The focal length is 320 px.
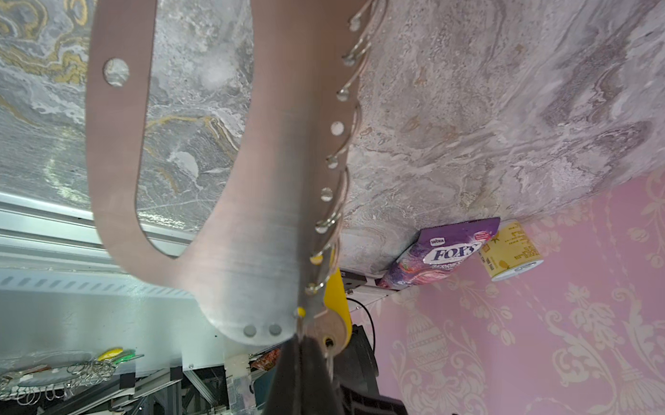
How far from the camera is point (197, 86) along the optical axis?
14.6 cm

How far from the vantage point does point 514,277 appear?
0.646 meters

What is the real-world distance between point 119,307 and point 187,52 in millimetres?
320

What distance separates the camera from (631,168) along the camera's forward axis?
1.580ft

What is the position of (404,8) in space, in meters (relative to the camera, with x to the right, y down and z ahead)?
(0.034, -0.089, 0.148)

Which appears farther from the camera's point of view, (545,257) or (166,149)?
(545,257)

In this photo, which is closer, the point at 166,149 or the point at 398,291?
the point at 166,149

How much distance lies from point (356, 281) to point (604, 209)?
441mm

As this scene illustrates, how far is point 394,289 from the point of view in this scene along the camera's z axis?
72.4 centimetres

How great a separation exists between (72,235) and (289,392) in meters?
0.227

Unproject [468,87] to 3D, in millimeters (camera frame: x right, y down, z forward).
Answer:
(89, -75, 216)

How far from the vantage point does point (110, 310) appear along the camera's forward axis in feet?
1.126

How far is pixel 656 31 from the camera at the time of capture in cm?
22.8

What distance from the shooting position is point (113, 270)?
0.270m

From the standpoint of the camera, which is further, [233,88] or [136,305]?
[136,305]

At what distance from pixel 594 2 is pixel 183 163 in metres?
0.255

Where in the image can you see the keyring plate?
(270, 238)

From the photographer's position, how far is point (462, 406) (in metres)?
0.655
